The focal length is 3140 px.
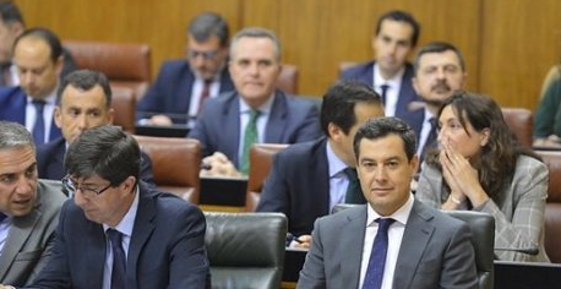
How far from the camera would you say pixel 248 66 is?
14735 mm

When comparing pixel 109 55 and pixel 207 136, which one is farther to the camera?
pixel 109 55

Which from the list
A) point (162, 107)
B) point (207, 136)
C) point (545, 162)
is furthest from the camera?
point (162, 107)

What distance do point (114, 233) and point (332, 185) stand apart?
222cm

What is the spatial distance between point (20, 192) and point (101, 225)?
1.59ft

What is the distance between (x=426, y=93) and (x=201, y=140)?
1086mm

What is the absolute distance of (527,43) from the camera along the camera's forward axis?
18325mm

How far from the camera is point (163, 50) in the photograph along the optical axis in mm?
19627

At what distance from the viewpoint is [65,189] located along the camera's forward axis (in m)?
10.1

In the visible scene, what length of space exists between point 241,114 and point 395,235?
554cm

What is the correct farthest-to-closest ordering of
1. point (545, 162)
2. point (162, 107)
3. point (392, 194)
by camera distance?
point (162, 107), point (545, 162), point (392, 194)

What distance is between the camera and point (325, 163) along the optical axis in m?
11.4

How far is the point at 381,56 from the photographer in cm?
1616

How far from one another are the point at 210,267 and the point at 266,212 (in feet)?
3.48

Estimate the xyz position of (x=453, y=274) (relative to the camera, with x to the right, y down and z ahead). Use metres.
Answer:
(0.48, 0.36, 8.72)

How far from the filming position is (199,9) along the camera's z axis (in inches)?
762

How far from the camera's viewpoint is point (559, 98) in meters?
16.2

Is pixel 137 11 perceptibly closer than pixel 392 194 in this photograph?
No

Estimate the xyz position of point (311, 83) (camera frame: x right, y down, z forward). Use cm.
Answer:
(19, -37, 1914)

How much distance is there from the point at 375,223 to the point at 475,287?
502 millimetres

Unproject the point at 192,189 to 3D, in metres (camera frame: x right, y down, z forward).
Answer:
(-0.33, 0.17, 11.95)

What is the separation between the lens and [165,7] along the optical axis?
19.5 meters

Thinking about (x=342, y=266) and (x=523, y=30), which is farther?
(x=523, y=30)
